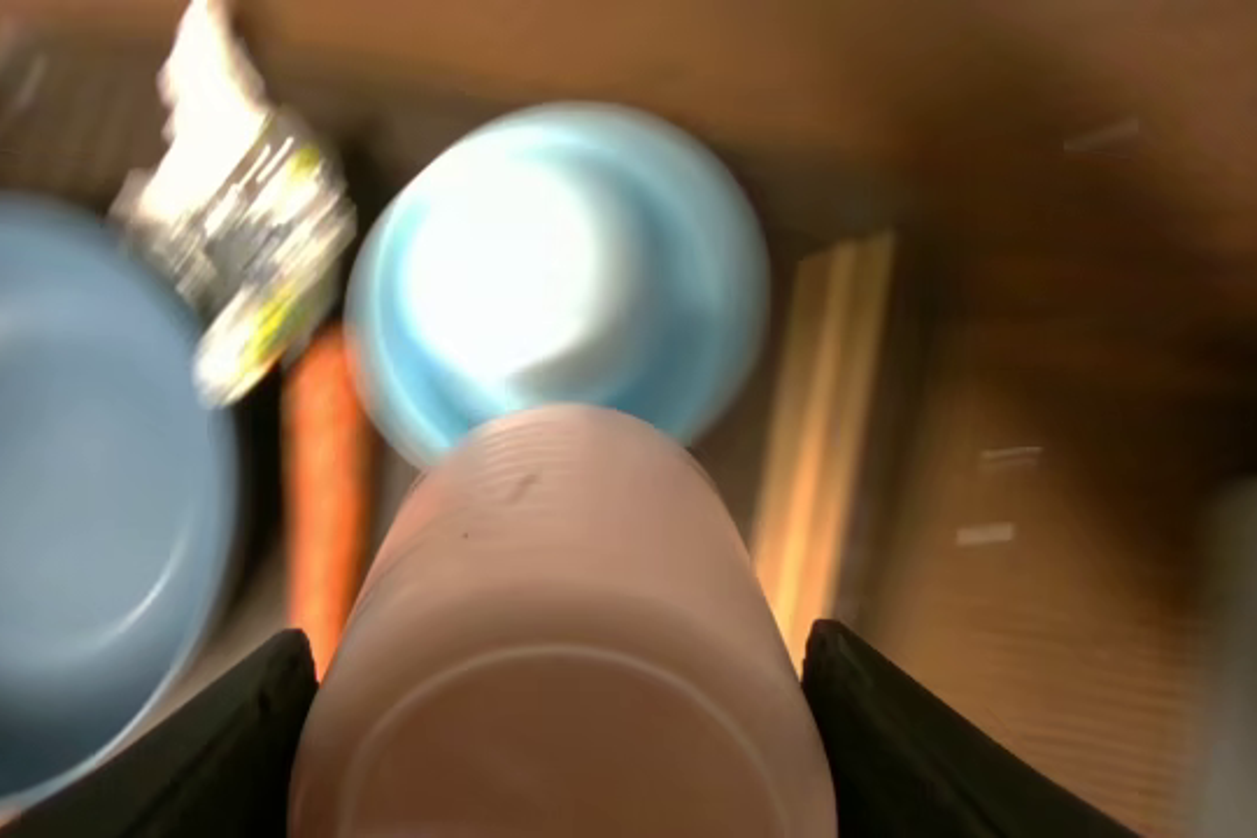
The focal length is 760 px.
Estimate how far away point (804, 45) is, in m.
0.295
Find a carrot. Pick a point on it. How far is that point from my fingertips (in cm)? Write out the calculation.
Where the fingertips would meet: pixel (534, 693), depth: about 9.5 cm
Carrot: pixel (327, 431), depth: about 26.6 cm
Forward = object depth - fingertip depth = 26.6 - 9.5 = 17.1 cm
Right of the fingertips: about -7.3 cm
Down from the fingertips: about -2.9 cm
Distance = sqrt(forward^2 + right^2 + down^2) = sqrt(17.1^2 + (-7.3)^2 + (-2.9)^2) = 18.8 cm
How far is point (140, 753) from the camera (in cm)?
6.3
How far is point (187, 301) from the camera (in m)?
0.270
